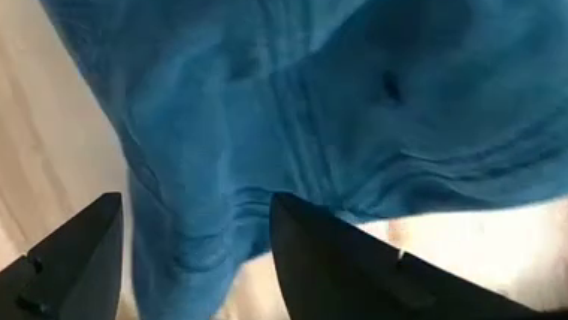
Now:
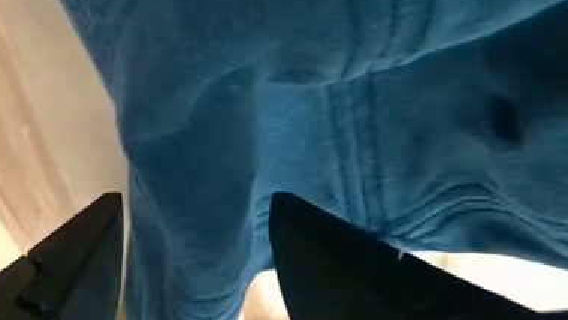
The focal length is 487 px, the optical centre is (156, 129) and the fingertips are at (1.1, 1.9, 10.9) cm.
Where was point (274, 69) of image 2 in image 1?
[231, 67]
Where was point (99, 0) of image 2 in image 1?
[104, 35]
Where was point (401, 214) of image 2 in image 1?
[348, 190]
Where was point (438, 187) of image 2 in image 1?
[372, 163]
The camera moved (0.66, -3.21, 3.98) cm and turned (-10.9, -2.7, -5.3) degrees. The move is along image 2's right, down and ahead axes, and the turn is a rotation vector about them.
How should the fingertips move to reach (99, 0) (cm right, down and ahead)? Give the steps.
In image 1: (104, 35)
Lens distortion: small
Without the rotation = (104, 35) rotated by (10.9, 2.7, 5.3) degrees = (139, -69)
Parallax in y = -69 − 0 = -69 px
Pixels from centre = -69 − 129 = -198 px
Depth = (focal length × move down − pixels from centre × move ahead) ÷ parallax = (487 × (-3.21) − (-198) × 3.98) ÷ (-69) = (-1563.27 − (-788.04)) ÷ (-69) = -775.23 ÷ (-69) = 11.2 cm
Right of the camera = (x − centre x) × depth ÷ focal length = (99 − 156) × 11.2 ÷ 487 = -1.3 cm
Down from the camera = (y − centre y) × depth ÷ focal length = (0 − 129) × 11.2 ÷ 487 = -3.0 cm
From the fingertips = (right, down, depth) − fingertips = (-1.3, -3.0, 11.2) − (1.1, 1.9, 10.9) = (-2.4, -4.9, 0.3) cm
Would the fingertips close on that exact spot? no
